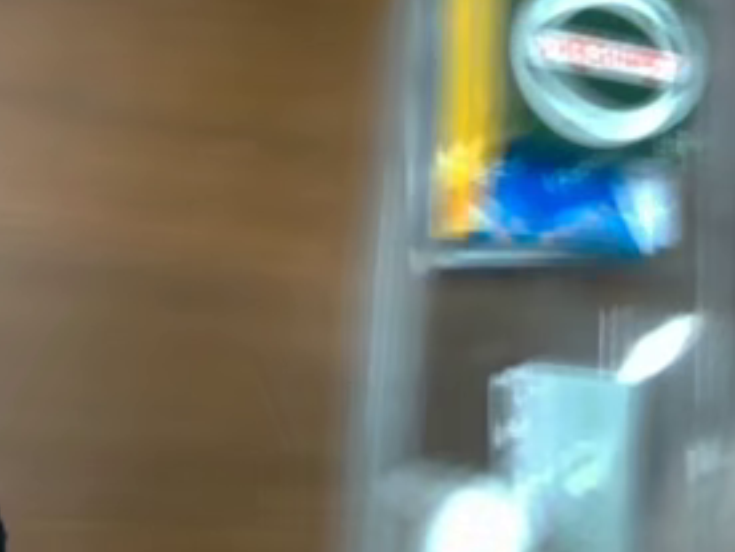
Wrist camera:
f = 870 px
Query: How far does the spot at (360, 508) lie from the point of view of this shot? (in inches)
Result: 13.0
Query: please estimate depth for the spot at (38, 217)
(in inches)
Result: 12.7
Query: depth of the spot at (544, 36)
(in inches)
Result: 10.3
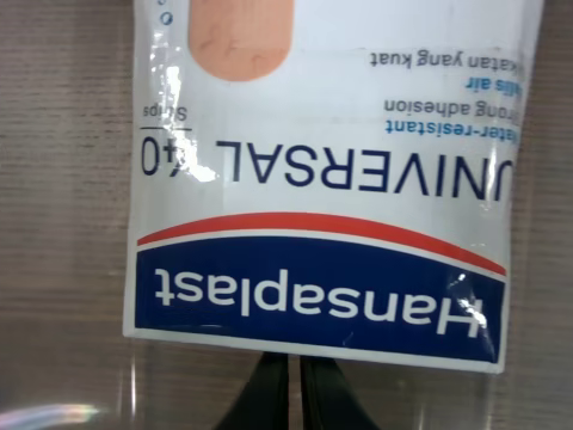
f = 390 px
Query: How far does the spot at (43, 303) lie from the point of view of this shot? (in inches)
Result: 5.1
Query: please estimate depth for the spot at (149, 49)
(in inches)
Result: 2.9
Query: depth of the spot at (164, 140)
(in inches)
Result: 2.9
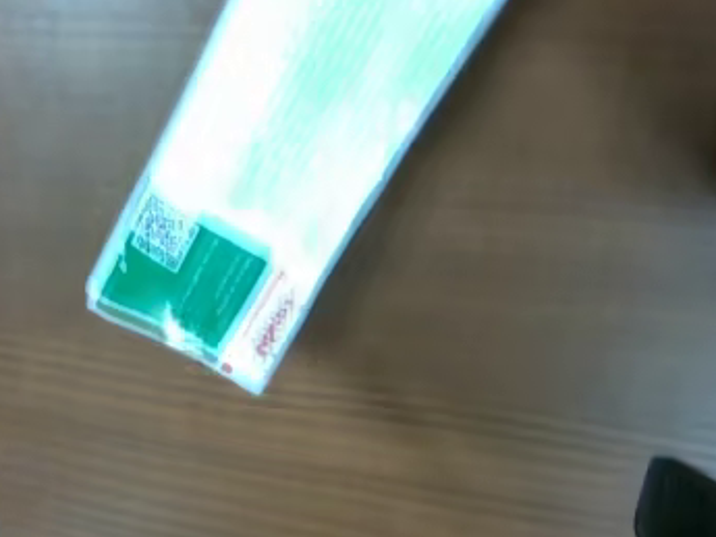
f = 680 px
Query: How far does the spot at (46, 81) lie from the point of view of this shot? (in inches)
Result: 6.8
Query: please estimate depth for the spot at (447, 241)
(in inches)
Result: 7.3
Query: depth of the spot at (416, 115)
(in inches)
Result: 5.7
